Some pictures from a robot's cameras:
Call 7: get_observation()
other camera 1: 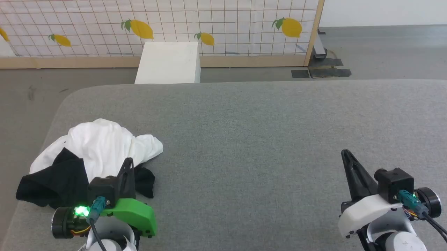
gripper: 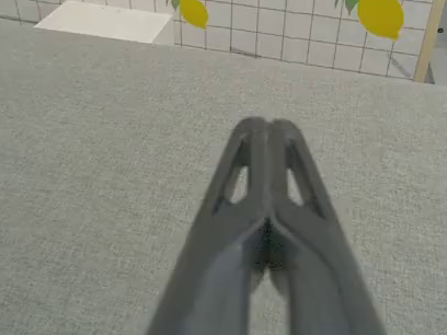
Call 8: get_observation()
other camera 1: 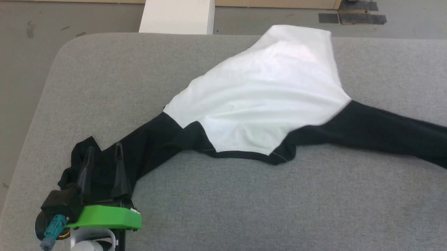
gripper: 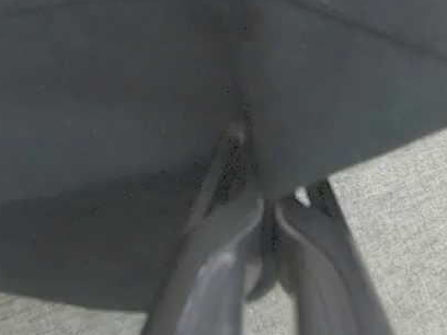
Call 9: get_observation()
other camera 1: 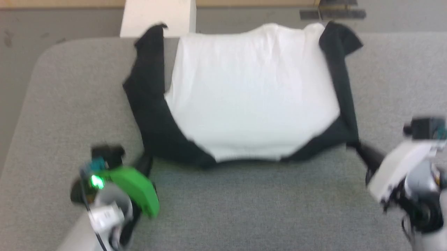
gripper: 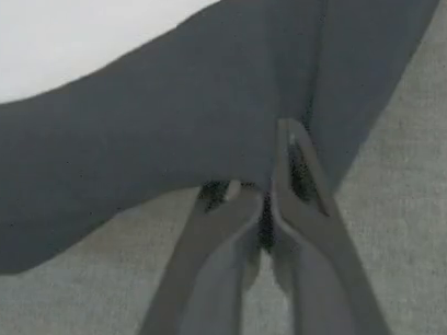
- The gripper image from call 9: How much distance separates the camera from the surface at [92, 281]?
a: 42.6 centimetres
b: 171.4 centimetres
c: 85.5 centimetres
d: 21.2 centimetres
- d
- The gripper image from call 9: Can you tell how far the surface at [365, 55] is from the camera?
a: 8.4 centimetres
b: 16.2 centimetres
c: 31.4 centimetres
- b
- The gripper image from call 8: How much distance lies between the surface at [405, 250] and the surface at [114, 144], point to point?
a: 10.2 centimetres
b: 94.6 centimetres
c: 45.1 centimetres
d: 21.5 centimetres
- a
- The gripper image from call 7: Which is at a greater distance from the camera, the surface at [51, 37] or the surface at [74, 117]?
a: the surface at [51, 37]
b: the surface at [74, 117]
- a
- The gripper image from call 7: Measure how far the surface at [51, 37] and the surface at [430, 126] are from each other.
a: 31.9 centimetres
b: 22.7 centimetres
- a
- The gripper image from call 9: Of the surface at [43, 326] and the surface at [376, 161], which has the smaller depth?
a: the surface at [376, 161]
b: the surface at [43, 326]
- a
